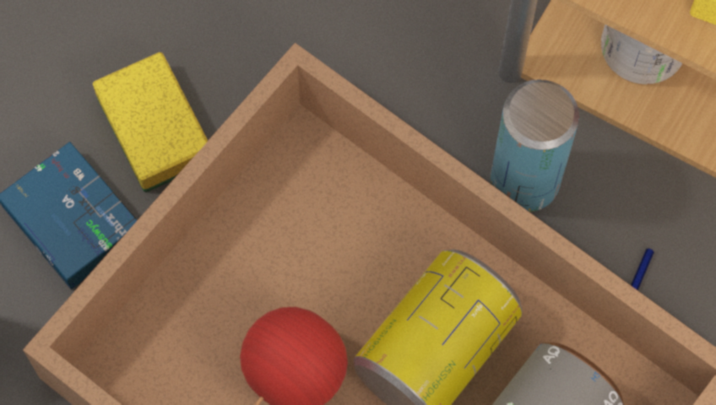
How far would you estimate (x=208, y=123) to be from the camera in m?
1.449

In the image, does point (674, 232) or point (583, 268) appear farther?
point (674, 232)

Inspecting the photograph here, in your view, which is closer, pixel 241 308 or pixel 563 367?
pixel 563 367

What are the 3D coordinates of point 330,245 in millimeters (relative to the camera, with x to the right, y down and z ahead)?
(-21, 33, 1411)

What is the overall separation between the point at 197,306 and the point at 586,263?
11.37 inches

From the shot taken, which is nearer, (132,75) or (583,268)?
(583,268)

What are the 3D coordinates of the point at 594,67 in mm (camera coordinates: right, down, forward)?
(183, -105, 1457)

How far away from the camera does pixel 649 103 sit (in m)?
1.447

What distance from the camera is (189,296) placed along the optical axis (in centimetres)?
139.7

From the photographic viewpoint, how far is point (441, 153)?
4.463ft

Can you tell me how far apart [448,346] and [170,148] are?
266mm

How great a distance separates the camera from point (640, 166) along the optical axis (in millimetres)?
1438

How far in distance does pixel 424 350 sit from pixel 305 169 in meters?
0.199

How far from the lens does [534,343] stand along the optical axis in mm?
1385

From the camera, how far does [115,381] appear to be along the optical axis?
137.4 centimetres

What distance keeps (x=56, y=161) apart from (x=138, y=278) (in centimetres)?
11.2

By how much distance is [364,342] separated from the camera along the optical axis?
138.5 centimetres
